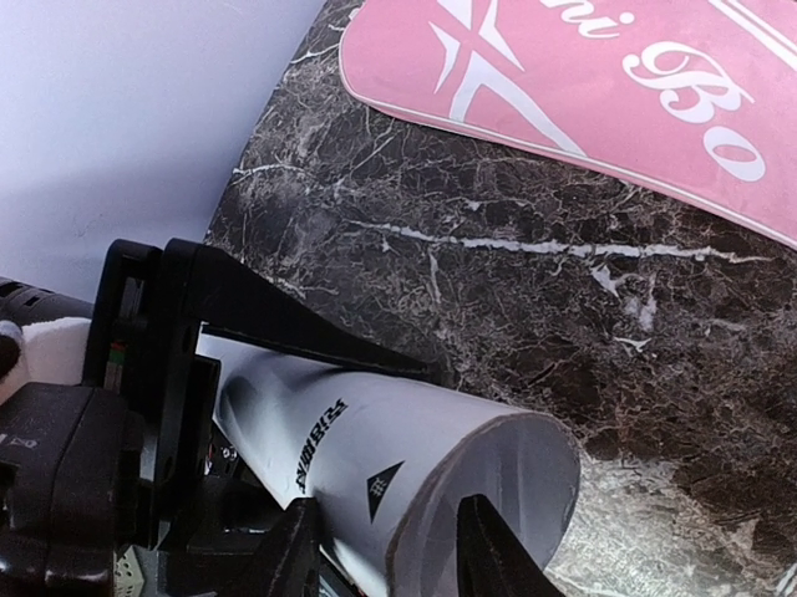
Question: how far is the pink cover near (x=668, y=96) off the gripper centerline, left or right, in m? Round it. Digits only. Positive means right.
Answer: 0.15

Question: With 0.31 m more along my pointing direction, would I still be short of the pink cover?
Answer: No.

Question: What is the up/down distance the TCP must travel in the tool frame to align with the pink cover, in m? Round it. Digits only. Positive means up.
Answer: 0.11

